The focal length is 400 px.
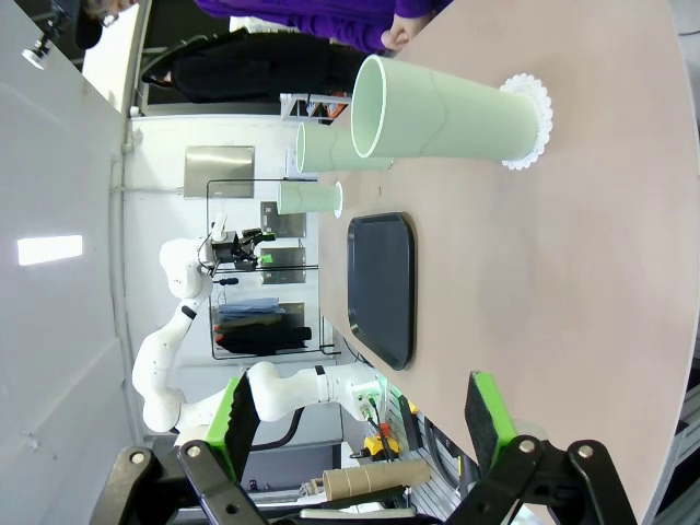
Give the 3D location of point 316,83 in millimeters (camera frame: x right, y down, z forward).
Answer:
(-250, -1206, 2328)

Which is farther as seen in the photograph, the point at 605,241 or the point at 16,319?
the point at 16,319

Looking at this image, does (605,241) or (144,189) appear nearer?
(605,241)

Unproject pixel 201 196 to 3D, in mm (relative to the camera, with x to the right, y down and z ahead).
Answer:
(-1736, -866, 4195)

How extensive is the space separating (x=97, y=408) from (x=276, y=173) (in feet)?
10.370

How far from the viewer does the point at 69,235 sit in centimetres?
267.8

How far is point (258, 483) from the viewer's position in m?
4.768

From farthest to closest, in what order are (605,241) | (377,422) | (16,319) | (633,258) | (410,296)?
(16,319)
(377,422)
(410,296)
(605,241)
(633,258)

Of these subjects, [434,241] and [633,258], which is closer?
[633,258]

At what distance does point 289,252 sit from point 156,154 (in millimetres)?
1937

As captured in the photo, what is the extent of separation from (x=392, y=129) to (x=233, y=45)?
2285mm

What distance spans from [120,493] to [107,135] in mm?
4410

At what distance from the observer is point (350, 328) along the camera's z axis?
0.964 metres

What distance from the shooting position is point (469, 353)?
0.459m

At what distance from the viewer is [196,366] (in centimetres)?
427.4

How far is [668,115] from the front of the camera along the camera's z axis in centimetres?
19.1

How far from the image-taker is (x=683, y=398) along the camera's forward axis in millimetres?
190

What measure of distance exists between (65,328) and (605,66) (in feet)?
11.295

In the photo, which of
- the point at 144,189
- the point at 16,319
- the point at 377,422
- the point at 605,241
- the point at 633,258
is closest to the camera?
the point at 633,258

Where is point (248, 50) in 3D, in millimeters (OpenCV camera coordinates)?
(-636, -1321, 2050)

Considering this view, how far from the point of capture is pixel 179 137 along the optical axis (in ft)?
13.372

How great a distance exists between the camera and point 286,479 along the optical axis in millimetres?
4872

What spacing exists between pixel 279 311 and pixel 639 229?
14.280 ft
